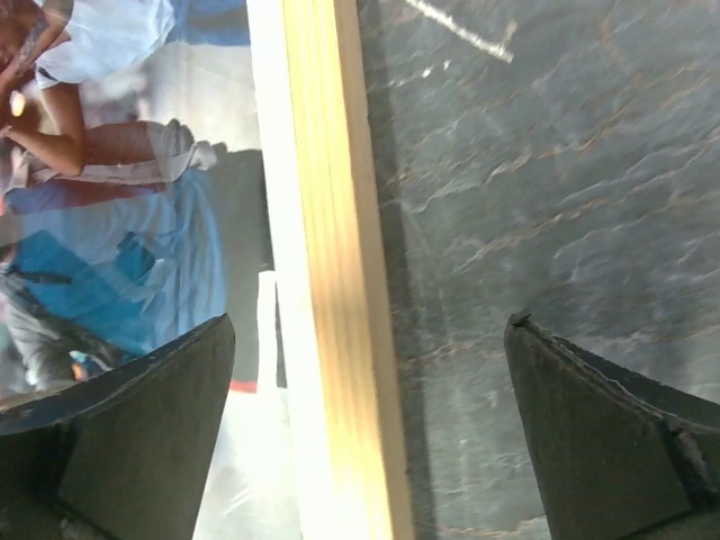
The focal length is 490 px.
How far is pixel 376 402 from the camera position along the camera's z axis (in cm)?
16.2

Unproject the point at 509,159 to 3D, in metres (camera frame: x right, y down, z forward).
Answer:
(0.048, -0.035, 0.154)

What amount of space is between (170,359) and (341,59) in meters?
0.111

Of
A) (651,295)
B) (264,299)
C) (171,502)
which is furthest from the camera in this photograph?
(264,299)

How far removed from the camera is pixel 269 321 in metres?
0.189

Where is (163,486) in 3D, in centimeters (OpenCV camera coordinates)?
(-4.0, 4.4, 10.0)

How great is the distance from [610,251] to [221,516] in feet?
0.603

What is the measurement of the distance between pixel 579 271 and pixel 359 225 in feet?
0.232

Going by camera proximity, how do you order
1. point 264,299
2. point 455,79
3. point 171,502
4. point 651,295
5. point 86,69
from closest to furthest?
point 171,502, point 651,295, point 455,79, point 264,299, point 86,69

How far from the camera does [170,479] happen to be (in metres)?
0.103

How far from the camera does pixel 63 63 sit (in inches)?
9.10

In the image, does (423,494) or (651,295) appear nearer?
(651,295)

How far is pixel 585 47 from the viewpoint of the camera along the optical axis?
14.3cm

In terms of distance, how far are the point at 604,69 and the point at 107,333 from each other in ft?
0.735

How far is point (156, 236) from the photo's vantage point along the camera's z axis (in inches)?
8.42

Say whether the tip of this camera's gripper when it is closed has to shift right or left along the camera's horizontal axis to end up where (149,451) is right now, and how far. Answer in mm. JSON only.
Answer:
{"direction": "left", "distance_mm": 43}

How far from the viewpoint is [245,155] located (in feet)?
0.636

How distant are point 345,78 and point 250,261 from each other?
0.079m

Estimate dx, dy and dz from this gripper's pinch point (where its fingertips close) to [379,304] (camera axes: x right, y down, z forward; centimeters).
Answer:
(0.4, -0.5, 1.9)

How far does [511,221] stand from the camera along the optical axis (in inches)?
6.08

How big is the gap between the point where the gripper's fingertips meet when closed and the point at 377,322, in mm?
17

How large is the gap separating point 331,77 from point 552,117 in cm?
7.3

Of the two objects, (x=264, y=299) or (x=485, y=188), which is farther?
(x=264, y=299)

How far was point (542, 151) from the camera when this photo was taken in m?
0.149

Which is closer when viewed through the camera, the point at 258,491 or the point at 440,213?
the point at 440,213

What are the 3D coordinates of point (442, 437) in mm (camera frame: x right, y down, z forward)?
(29, 58, 167)

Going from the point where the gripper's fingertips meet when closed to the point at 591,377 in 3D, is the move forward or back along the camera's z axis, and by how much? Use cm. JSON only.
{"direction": "back", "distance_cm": 5.7}
